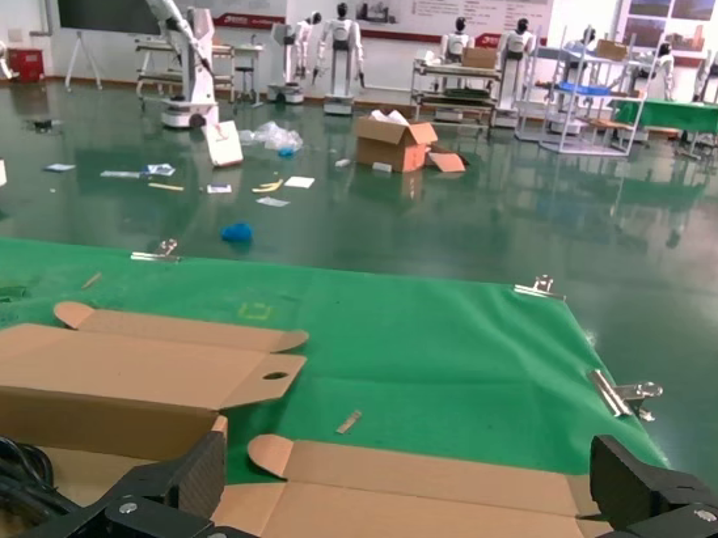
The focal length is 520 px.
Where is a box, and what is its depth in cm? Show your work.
Location: (393, 144)
Edge pixels: (357, 141), (426, 149)
Span in the image = sqrt((426 - 357)**2 + (149 - 141)**2) = 69 px
True span ~ 60.1 cm
Depth = focal length * true span / span in the image = 520 * 60.1 / 69 = 452.9 cm
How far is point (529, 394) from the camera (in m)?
0.55
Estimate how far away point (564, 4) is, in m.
6.08
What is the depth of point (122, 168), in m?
3.69
